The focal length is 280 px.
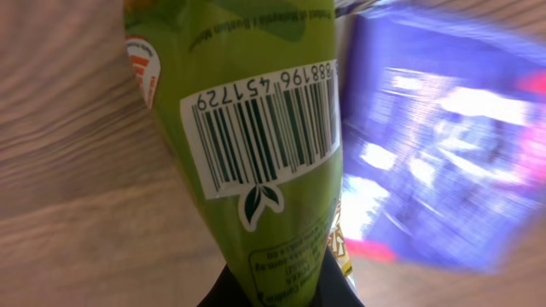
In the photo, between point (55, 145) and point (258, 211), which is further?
point (55, 145)

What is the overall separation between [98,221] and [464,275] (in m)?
0.318

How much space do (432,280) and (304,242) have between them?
0.815 ft

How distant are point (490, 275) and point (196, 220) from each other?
0.884 feet

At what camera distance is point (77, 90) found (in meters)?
0.169

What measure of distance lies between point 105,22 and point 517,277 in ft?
1.261

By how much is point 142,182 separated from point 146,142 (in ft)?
0.104

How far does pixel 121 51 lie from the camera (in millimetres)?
160

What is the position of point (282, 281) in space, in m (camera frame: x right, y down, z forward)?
(0.002, 0.030, 0.066)

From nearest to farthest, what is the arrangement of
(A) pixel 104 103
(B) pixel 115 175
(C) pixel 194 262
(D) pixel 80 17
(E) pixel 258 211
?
(E) pixel 258 211
(D) pixel 80 17
(A) pixel 104 103
(B) pixel 115 175
(C) pixel 194 262

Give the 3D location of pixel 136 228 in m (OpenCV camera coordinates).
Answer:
(-0.108, 0.058, 0.216)

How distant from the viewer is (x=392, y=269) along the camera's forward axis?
0.245 metres

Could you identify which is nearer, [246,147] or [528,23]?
[246,147]

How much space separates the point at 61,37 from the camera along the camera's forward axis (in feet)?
0.513

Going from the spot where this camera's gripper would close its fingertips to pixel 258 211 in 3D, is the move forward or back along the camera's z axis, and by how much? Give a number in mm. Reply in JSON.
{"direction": "back", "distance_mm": 26}

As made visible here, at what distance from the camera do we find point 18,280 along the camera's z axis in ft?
0.770

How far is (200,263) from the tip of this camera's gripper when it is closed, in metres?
0.162

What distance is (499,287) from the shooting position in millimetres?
260

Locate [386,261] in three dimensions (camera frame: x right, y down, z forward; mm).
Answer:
(97, 93, 240)

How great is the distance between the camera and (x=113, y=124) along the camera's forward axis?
0.179 meters

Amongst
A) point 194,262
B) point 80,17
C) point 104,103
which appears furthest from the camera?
point 194,262

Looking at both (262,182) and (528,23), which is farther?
(528,23)

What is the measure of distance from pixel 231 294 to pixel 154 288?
0.226 metres

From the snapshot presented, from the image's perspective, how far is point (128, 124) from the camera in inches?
7.07

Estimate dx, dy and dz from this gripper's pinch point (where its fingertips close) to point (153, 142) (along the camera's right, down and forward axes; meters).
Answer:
(-0.081, -0.042, 0.090)

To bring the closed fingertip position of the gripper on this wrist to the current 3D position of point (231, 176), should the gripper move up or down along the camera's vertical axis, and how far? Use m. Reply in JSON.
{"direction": "up", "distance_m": 0.028}

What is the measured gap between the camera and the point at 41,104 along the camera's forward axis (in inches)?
6.77
